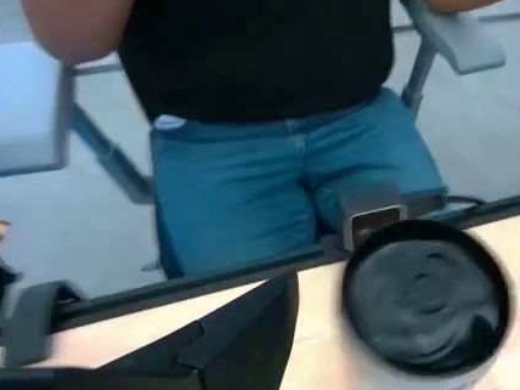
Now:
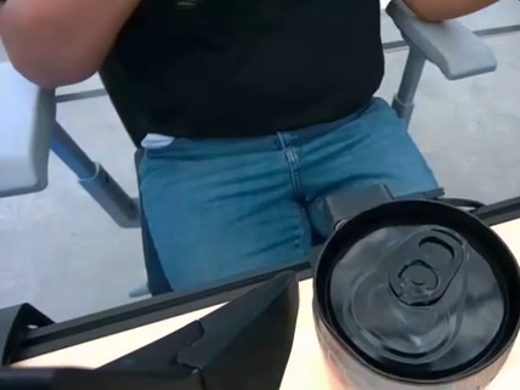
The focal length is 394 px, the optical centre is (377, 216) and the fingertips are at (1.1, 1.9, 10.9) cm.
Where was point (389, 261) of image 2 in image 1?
[399, 275]
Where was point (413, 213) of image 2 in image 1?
[421, 230]
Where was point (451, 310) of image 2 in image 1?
[454, 315]
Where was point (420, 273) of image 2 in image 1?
[427, 284]
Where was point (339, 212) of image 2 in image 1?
[349, 208]
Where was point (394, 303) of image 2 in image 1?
[404, 309]
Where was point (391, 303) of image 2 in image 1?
[402, 309]
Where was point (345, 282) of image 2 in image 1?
[360, 292]
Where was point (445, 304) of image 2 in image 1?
[449, 310]
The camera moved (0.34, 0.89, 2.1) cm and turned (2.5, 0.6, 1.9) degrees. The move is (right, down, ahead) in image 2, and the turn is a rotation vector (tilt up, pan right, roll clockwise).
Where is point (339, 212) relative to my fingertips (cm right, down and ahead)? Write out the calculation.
Match in image 1: (349, 208)
Lens distortion: small
With the camera's turn undone = (349, 208) rotated by (-2.5, -0.6, -1.9) degrees = (345, 226)
Parallax in y = 226 - 212 = 14 px
Pixels from centre = 226 - 216 = 10 px
Depth = (focal length * move down - pixels from centre * move ahead) / parallax = (394 * 0.89 - 10 * 2.1) / 14 = (350.66 - 21) / 14 = 329.66 / 14 = 23.5 cm
Right of the camera = (x - centre x) * depth / focal length = (339 - 377) * 23.5 / 394 = -2.3 cm
Down from the camera = (y - centre y) * depth / focal length = (212 - 216) * 23.5 / 394 = -0.2 cm
From the fingertips = (right, down, depth) - fingertips = (-2.3, -0.2, 23.5) - (1.1, 1.9, 10.9) = (-3.4, -2.1, 12.6) cm
If I closed now, would that point be between the fingertips? no
